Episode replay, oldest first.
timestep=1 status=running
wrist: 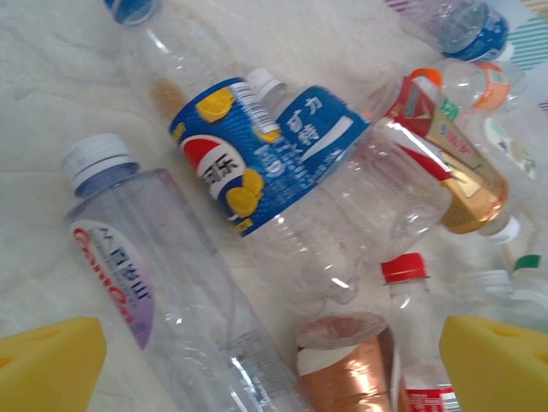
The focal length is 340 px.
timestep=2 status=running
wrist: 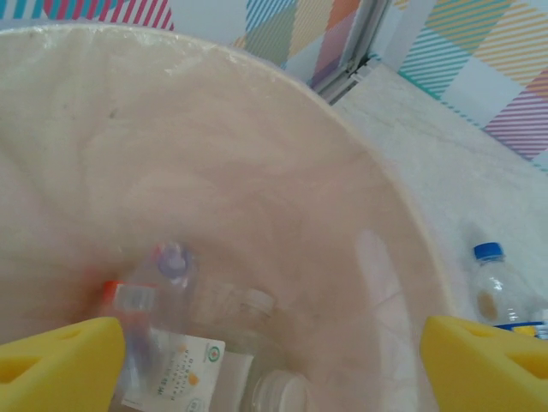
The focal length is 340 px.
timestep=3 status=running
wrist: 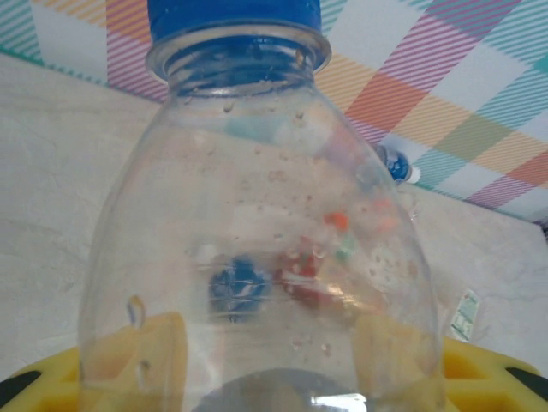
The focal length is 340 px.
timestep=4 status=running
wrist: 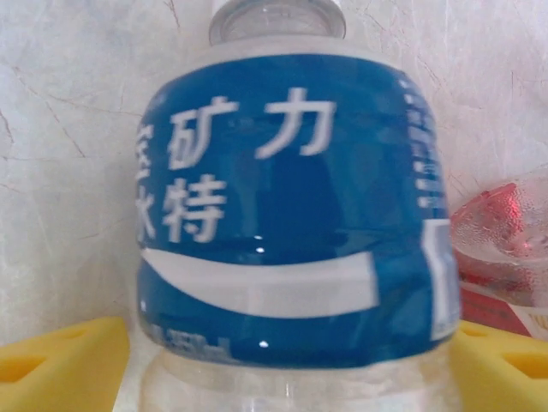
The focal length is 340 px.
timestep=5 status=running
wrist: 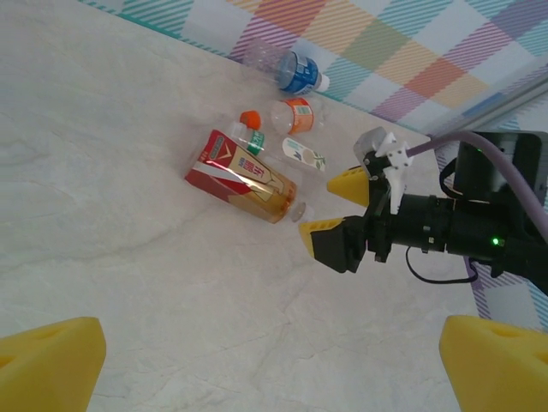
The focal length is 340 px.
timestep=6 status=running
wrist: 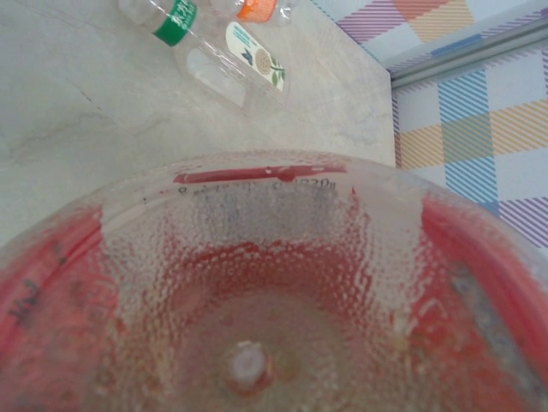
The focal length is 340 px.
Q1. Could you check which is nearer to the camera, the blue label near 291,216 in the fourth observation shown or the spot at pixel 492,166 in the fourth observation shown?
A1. The blue label near 291,216 in the fourth observation shown.

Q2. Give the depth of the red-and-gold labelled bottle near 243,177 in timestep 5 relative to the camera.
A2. ~41.4 cm.

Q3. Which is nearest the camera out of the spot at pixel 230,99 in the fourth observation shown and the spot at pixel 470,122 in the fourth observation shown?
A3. The spot at pixel 230,99 in the fourth observation shown.

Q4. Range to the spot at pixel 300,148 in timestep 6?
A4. ~44.6 cm.

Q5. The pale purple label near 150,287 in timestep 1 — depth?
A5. ~14.6 cm.

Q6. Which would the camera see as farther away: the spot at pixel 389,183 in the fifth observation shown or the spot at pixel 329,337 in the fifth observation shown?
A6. The spot at pixel 329,337 in the fifth observation shown.

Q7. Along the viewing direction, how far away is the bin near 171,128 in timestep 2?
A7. ~19.6 cm.

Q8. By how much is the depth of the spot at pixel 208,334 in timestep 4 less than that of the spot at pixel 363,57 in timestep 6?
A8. 56.2 cm.

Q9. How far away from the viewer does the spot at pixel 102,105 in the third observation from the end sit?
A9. ~9.3 cm.

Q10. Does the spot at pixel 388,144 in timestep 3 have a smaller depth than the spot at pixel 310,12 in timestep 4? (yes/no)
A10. No.

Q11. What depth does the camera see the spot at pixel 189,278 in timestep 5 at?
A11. ~40.0 cm.

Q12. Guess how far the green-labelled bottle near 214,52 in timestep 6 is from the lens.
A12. ~28.3 cm.

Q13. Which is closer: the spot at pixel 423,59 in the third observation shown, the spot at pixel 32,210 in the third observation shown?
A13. The spot at pixel 32,210 in the third observation shown.

